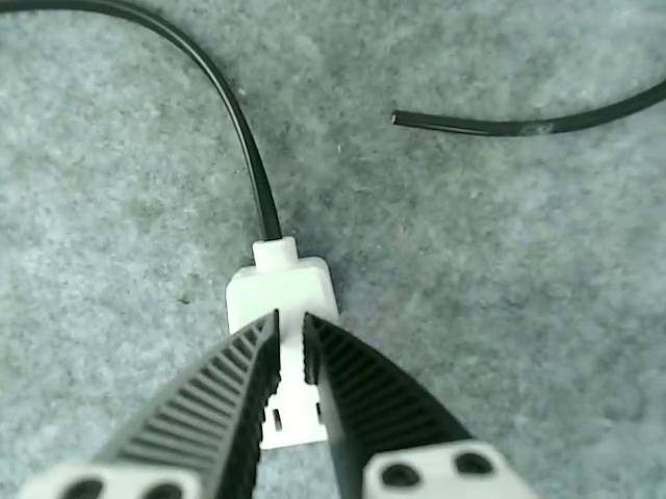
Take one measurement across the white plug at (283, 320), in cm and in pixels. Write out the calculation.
Real size ≈ 5.6 cm
Edges: (271, 241), (302, 443)
Apparent size = sqrt((302 - 271)^2 + (443 - 241)^2) = 204 px
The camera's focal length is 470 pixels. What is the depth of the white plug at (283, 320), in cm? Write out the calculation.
Distance from the camera = focal length * real size / apparent size = 470 * 5.6 / 204 = 12.9 cm
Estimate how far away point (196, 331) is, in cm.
13.1
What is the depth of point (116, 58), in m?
0.114
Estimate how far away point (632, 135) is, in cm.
11.7
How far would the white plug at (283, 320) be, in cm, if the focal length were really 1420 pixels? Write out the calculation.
Distance from the camera = focal length * real size / apparent size = 1420 * 5.6 / 204 = 39.0 cm
